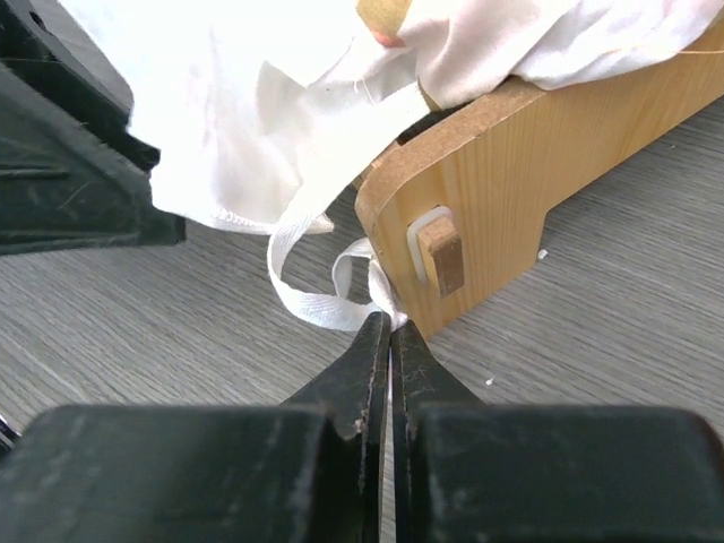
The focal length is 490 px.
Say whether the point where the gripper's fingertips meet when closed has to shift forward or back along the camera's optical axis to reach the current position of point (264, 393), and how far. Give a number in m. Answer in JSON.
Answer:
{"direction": "forward", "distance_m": 0.069}

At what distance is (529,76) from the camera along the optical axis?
13.1 cm

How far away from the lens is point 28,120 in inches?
5.49

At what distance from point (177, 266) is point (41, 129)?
123mm

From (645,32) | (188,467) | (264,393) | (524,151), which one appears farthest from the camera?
(264,393)

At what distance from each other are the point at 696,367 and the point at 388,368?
142mm

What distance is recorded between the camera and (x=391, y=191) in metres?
0.131

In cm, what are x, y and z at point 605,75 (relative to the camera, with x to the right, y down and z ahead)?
(6.8, -5.5, 13.1)

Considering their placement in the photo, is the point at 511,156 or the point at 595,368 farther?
the point at 595,368

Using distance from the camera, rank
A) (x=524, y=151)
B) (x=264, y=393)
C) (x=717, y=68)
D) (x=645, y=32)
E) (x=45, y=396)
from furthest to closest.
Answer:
(x=45, y=396), (x=264, y=393), (x=717, y=68), (x=524, y=151), (x=645, y=32)

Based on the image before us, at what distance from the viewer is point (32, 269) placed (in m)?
0.281

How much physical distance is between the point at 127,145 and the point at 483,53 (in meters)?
0.135

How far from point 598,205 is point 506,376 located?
0.091 metres

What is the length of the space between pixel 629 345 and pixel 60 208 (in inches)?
8.12

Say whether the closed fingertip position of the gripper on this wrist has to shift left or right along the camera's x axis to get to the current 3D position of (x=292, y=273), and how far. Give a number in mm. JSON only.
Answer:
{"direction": "left", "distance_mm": 42}

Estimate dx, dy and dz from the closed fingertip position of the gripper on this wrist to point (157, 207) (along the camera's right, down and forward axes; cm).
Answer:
(-7.2, -3.7, 0.8)

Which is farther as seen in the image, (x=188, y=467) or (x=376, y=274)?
(x=376, y=274)

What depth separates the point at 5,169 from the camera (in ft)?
0.471

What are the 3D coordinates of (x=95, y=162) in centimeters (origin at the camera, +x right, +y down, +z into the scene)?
(-7.7, -3.2, 14.8)

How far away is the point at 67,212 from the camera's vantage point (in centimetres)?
15.2

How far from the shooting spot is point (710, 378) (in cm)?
17.6

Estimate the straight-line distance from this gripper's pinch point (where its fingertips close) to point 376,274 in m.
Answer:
0.018

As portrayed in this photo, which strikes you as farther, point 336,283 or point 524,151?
point 336,283

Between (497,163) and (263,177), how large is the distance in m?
0.074

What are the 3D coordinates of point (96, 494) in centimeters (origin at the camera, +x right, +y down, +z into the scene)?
(-1.7, 1.4, 3.2)

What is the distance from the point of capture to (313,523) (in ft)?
0.122

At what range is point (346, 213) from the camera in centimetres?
24.8
